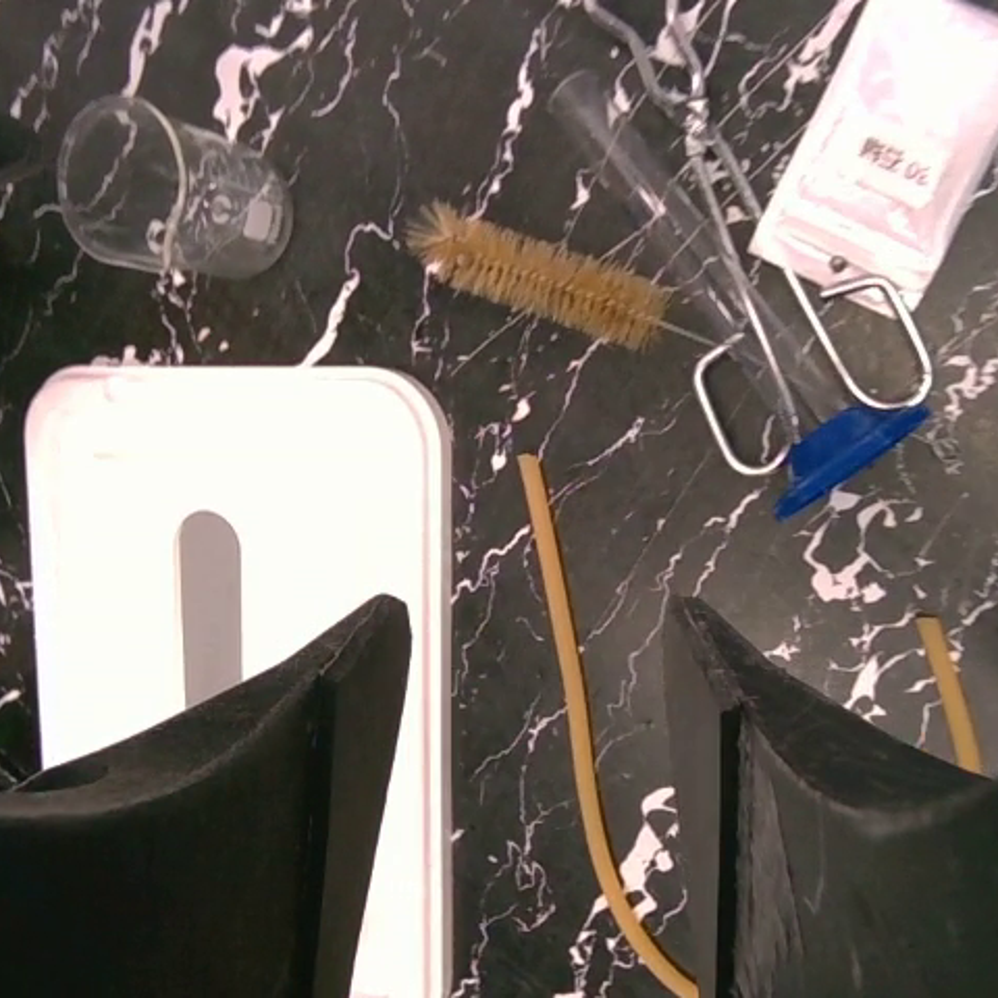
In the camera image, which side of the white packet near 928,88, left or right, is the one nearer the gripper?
left
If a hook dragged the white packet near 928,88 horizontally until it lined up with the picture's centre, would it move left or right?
left
